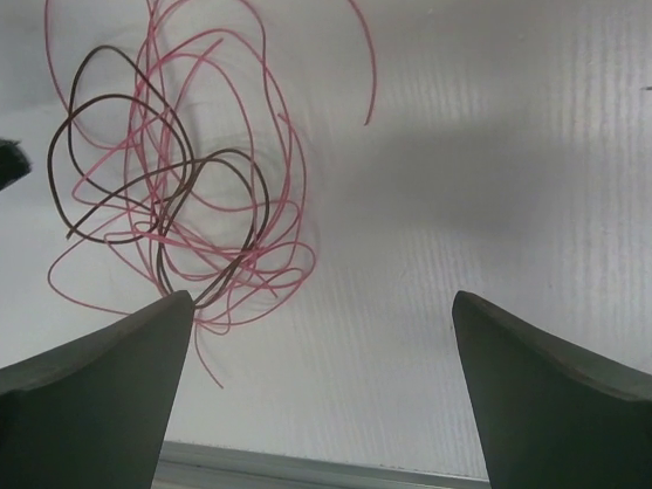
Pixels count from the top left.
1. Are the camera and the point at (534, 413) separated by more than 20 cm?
No
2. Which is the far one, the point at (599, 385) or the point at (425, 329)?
The point at (425, 329), I'd say.
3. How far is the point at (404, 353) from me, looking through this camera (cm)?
About 22.7 cm.
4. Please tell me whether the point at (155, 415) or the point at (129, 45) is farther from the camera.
Farther: the point at (129, 45)
